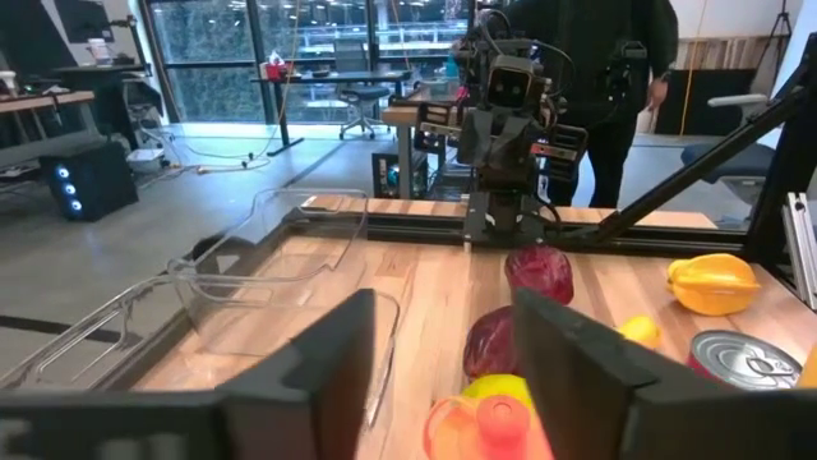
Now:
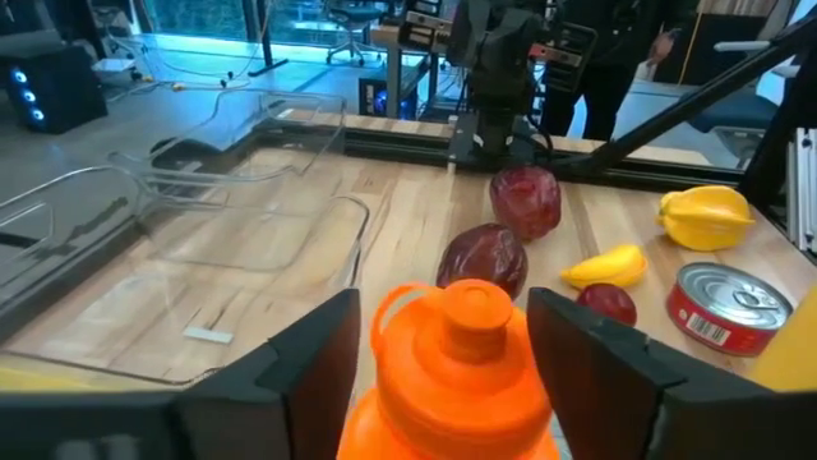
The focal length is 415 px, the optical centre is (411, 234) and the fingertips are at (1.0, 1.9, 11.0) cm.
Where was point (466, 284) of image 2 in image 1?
[494, 398]
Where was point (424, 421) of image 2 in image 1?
out of view
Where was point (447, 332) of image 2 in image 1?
[482, 438]
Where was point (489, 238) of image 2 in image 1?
[508, 321]
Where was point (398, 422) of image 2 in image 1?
out of view
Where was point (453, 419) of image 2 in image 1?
out of view
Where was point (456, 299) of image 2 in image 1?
[487, 412]
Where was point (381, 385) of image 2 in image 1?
out of view
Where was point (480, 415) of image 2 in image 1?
out of view
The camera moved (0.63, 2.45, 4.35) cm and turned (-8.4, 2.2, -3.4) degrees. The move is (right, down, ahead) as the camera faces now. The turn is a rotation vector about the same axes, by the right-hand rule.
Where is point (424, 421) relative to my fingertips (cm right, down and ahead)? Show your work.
Same point in image 1: out of view, so can't triangulate
Estimated depth ≈ 9.2 cm
Right of the camera = (x − centre x) × depth / focal length = (424 − 411) × 9.2 / 415 = 0.3 cm
Down from the camera = (y − centre y) × depth / focal length = (421 − 234) × 9.2 / 415 = 4.1 cm
From the fingertips = (right, down, depth) − fingertips = (0.3, 4.1, 9.2) − (1.0, 1.9, 11.0) = (-0.7, 2.2, -1.8) cm
Between the fingers? maybe
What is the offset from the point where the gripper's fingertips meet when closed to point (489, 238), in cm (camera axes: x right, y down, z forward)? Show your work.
Same point in image 1: (508, 321)
Lens distortion: small
Corrected for the turn = (508, 321) rotated by (8.4, -2.2, 3.4) degrees = (486, 263)
Parallax in y = 263 − 238 = 25 px
Pixels from centre = 263 − 234 = 29 px
Depth = (focal length × move down − pixels from centre × move ahead) / parallax = (415 × 2.45 − 29 × 4.35) / 25 = (1016.75 − 126.15) / 25 = 890.6 / 25 = 35.6 cm
Right of the camera = (x − centre x) × depth / focal length = (489 − 411) × 35.6 / 415 = 6.7 cm
Down from the camera = (y − centre y) × depth / focal length = (238 − 234) × 35.6 / 415 = 0.3 cm
From the fingertips = (right, down, depth) − fingertips = (6.7, 0.3, 35.6) − (1.0, 1.9, 11.0) = (5.7, -1.6, 24.6) cm
Between the fingers? no
